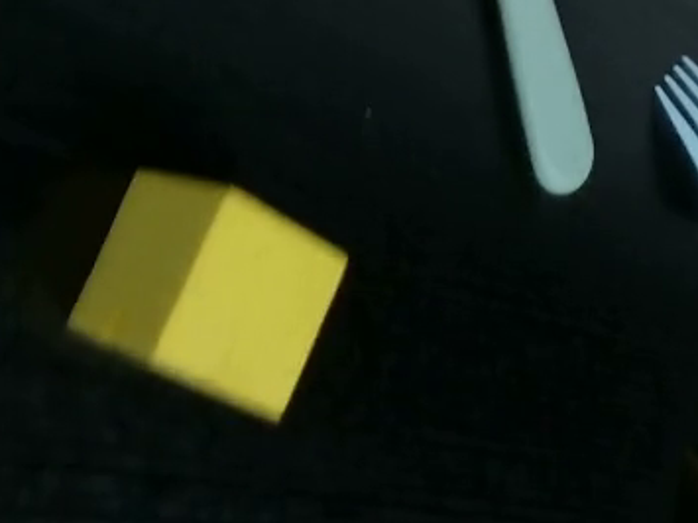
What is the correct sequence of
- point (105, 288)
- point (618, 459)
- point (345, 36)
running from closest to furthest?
point (105, 288), point (345, 36), point (618, 459)

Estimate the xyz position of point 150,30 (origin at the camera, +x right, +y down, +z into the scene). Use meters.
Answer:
(-0.045, -0.053, 0.269)

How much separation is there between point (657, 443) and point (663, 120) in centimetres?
10.9

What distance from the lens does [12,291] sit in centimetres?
25.3

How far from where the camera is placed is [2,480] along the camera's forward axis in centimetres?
25.6

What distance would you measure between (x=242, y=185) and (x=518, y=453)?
0.135 meters

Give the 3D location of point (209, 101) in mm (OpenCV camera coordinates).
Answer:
(-33, -38, 281)

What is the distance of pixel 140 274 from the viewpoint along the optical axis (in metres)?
0.243

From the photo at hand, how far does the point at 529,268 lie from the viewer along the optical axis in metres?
0.361

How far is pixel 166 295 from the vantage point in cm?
22.9

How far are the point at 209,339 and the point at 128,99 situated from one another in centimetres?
6.8

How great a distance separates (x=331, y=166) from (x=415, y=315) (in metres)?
0.052

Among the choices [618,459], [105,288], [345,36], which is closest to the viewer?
[105,288]

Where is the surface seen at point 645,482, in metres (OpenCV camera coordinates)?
(0.100, 0.075, 0.409)

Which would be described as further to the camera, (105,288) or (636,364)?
(636,364)

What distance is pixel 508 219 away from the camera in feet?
1.159

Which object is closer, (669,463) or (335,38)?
(335,38)

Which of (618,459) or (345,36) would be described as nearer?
(345,36)

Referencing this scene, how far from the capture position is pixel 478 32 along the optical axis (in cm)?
33.9

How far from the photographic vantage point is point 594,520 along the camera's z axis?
1.295 ft

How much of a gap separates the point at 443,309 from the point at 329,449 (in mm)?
54

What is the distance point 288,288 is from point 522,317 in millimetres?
137

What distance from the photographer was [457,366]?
0.345 meters
